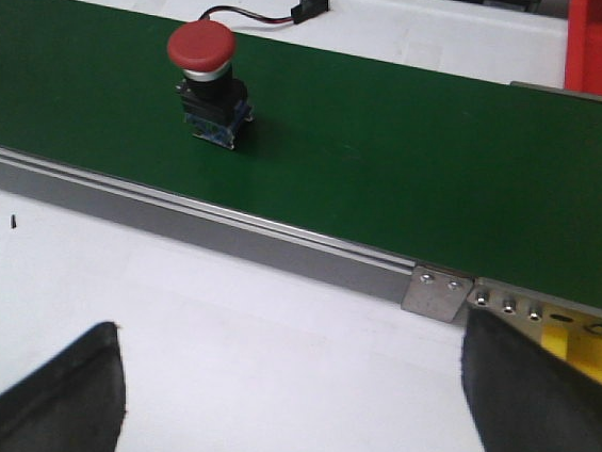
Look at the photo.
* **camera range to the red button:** 28.6cm
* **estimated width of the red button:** 3.6cm
